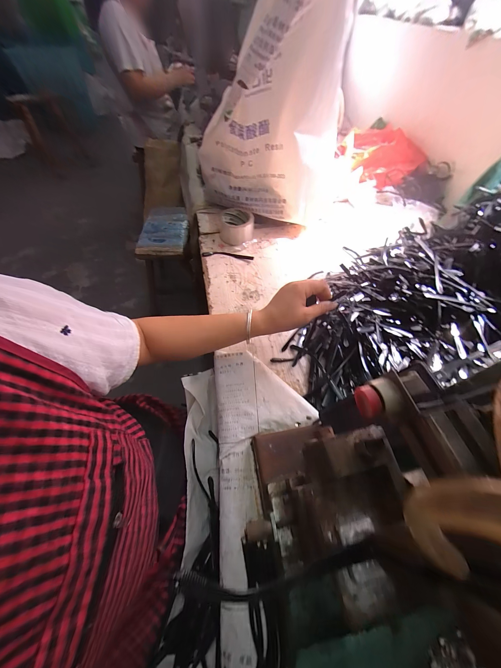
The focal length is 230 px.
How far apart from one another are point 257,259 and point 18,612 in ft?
2.27

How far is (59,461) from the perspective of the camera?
19.2 cm

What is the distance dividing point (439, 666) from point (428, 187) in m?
1.23

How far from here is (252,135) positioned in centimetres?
62.0

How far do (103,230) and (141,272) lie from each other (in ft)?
2.28

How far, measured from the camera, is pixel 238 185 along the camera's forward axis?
2.425ft

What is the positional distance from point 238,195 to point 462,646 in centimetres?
96.6

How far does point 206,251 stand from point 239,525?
26.03 inches

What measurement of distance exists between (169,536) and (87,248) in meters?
2.51

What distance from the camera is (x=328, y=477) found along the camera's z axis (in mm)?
199

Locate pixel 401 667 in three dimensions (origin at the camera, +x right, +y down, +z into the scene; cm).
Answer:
(15.2, 33.7, 23.4)

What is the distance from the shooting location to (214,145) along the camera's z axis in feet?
2.28

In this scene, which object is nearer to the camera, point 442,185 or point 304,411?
point 304,411

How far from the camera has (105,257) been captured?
2081 millimetres

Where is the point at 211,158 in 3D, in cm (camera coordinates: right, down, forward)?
(-12.6, -55.9, 73.8)

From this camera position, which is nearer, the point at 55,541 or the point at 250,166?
the point at 55,541

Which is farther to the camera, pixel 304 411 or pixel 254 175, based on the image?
pixel 254 175

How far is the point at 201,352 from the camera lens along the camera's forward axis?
0.43 m

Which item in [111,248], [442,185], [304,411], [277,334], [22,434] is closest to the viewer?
[22,434]

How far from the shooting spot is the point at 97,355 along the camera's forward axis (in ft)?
0.90

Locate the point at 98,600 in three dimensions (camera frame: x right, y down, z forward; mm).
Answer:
(-132, 231, 201)

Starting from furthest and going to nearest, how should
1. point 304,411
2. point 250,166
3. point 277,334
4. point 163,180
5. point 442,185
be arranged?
point 163,180 > point 442,185 > point 250,166 > point 277,334 > point 304,411

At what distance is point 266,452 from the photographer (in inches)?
13.91
